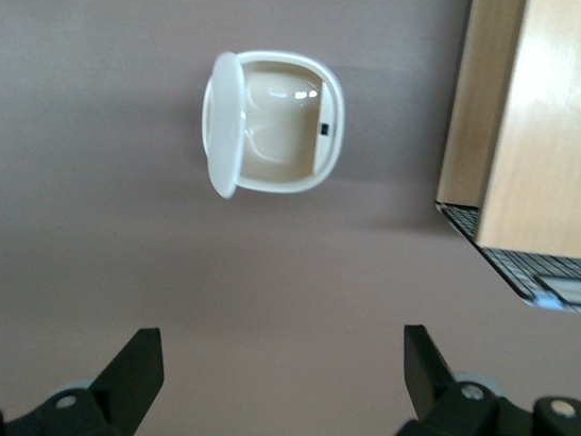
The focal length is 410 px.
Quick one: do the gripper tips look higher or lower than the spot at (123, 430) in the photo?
The gripper tips are higher in the photo.
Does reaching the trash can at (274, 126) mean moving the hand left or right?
My answer: left.
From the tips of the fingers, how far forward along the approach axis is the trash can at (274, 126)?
Approximately 37.1 cm.
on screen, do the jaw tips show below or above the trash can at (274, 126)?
The jaw tips appear below the trash can at (274, 126) in the frame.
